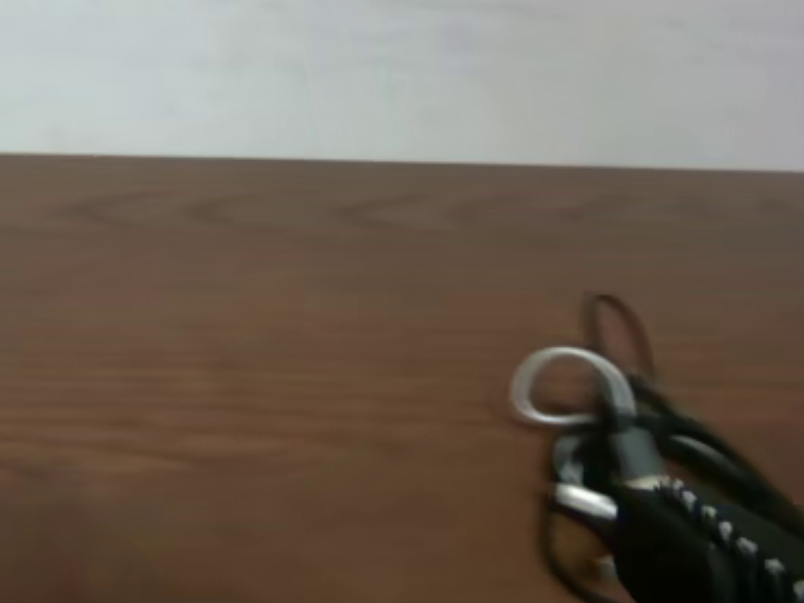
(1) The wooden side board at 195,346 — how far ahead of the fingertips along the approach axis?
Solution: 264 mm
(2) How much lateral travel brings the tool tip in line with the wooden side board at 195,346?
Solution: Left 63 mm
